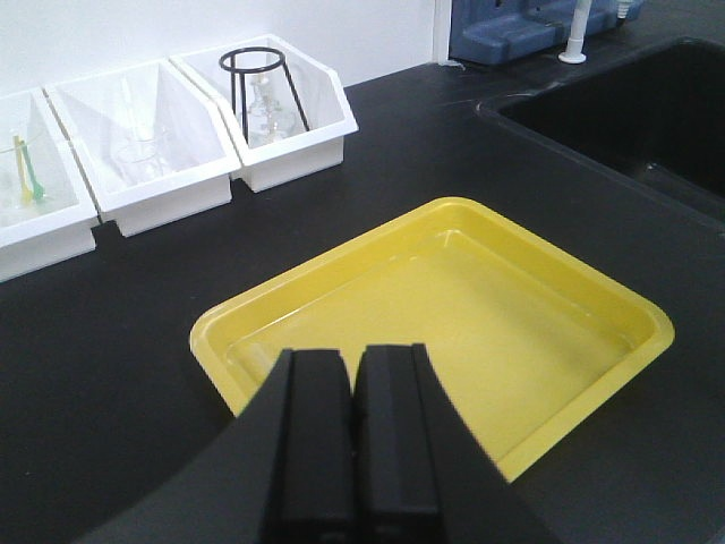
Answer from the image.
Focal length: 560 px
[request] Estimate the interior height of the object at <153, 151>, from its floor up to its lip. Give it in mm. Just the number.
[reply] 102
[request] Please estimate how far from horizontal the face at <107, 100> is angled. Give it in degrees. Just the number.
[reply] 86
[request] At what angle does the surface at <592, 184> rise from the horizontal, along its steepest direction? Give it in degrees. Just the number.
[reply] 0
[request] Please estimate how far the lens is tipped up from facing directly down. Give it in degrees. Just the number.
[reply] 48
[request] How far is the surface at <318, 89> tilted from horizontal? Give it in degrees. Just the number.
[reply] 82
